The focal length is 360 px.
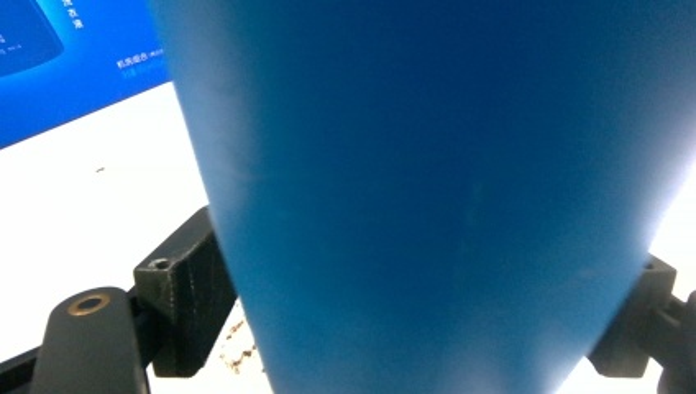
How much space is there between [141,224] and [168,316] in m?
0.149

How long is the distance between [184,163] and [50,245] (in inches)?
3.30

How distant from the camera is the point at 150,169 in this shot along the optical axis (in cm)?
22.9

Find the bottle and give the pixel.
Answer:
(427, 189)

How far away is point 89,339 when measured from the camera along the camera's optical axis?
5.4 centimetres

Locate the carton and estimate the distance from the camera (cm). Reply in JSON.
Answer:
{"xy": [66, 56], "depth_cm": 26.0}

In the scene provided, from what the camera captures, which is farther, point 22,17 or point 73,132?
point 73,132

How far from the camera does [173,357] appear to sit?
68 millimetres

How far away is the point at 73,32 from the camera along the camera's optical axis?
25.7cm

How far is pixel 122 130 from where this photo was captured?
268 mm

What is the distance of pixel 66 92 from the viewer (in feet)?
0.884

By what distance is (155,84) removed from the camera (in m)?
0.320

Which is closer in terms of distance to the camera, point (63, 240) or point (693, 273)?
point (693, 273)

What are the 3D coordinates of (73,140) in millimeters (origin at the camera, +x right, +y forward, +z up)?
(-201, 260, 42)

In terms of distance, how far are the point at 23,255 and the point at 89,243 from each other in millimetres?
30

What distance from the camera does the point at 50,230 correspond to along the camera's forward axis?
0.626 ft

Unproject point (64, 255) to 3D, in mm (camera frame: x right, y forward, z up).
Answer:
(-142, 178, -29)

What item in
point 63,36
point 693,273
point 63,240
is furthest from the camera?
point 63,36

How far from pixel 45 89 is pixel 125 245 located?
0.168 meters
